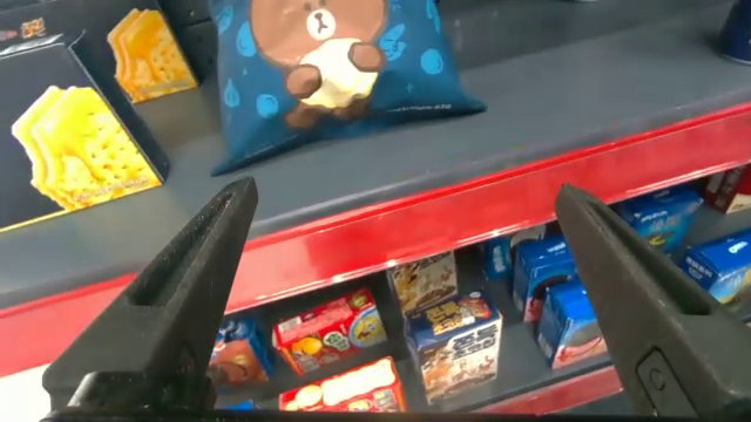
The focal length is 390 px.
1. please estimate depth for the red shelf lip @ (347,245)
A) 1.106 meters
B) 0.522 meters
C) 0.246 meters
C) 0.246 meters
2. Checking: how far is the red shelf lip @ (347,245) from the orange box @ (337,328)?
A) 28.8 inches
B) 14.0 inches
B) 14.0 inches
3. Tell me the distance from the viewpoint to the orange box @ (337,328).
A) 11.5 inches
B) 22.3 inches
B) 22.3 inches
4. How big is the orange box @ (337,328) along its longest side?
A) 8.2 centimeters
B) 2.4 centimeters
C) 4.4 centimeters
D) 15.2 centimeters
D) 15.2 centimeters
